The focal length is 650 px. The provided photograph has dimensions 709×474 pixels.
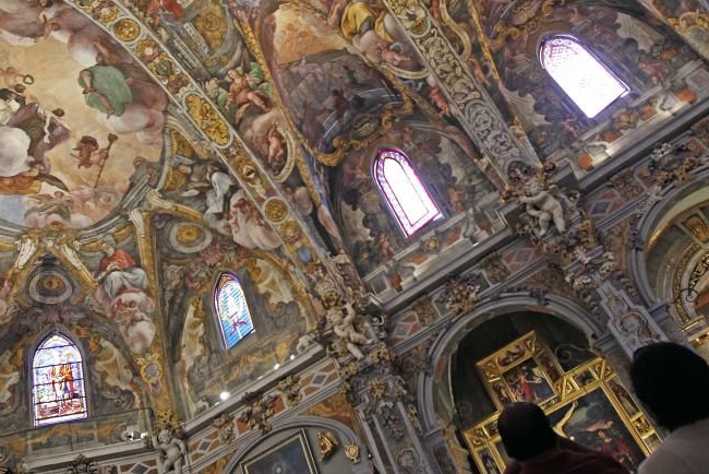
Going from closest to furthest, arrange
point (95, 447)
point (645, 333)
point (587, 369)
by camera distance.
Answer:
1. point (645, 333)
2. point (587, 369)
3. point (95, 447)

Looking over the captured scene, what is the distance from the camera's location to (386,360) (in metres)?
12.7

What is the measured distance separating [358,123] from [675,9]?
642 centimetres

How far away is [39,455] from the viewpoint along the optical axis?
1468 cm

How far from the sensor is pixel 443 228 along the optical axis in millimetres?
13548

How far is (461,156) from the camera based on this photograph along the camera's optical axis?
13.8m

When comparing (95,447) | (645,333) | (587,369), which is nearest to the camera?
(645,333)

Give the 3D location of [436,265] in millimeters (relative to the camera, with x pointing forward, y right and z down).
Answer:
(13254, 1643, 590)

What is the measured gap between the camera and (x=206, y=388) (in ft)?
52.2

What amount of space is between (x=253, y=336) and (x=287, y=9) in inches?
298

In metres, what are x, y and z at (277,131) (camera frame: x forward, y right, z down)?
(14.67, -1.76, -2.38)

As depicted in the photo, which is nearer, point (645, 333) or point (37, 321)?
point (645, 333)

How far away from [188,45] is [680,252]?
1085cm

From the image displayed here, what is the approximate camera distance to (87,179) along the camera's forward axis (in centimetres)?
1597

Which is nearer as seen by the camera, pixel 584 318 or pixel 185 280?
pixel 584 318

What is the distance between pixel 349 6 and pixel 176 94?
14.5ft

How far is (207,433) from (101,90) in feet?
27.8

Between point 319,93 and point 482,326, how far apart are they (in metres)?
6.29

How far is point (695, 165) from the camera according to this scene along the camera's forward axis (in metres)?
11.4

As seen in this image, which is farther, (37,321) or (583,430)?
(37,321)

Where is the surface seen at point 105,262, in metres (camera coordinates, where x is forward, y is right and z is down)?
(16.70, -6.57, 0.68)

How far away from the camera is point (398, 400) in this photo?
12.4 metres

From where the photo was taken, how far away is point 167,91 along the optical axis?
14719mm
